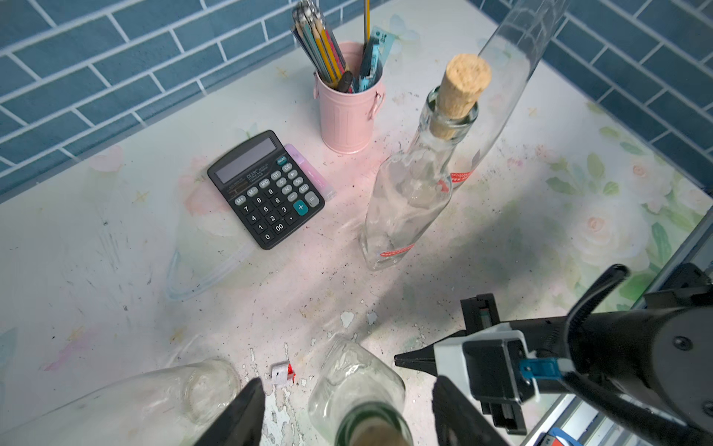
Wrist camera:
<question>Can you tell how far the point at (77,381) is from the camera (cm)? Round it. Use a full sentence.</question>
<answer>The z-distance from the camera to the point at (77,381) is 32 cm.</answer>
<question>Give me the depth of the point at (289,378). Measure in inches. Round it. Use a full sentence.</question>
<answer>Seen from the camera, the point at (289,378) lies at a depth of 13 in.</answer>
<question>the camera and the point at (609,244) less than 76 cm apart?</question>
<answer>Yes</answer>
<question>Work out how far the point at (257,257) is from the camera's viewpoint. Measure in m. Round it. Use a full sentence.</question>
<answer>Seen from the camera, the point at (257,257) lies at a depth of 0.37 m.</answer>
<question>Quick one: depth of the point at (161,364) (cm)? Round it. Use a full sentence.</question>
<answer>From the viewpoint of this photo, the point at (161,364) is 33 cm away.</answer>
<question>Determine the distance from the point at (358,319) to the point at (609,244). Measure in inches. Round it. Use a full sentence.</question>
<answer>The distance separating the point at (358,319) and the point at (609,244) is roughly 17 in.</answer>
